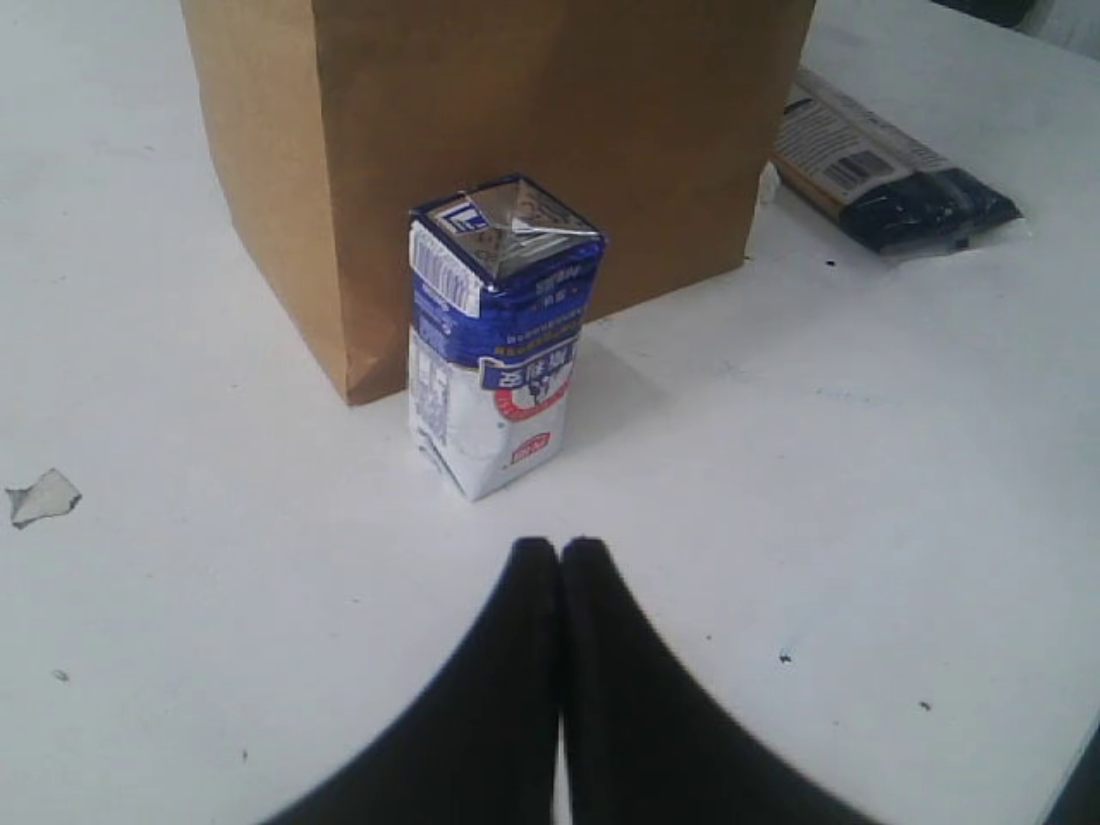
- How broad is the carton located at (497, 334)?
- A grasp on the carton located at (497, 334) requires a jaw opening of about 5.4 centimetres.
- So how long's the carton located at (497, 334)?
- The physical length of the carton located at (497, 334) comes to roughly 10.8 centimetres.
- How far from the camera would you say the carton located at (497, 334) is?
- The z-distance from the camera to the carton located at (497, 334) is 24.5 centimetres.
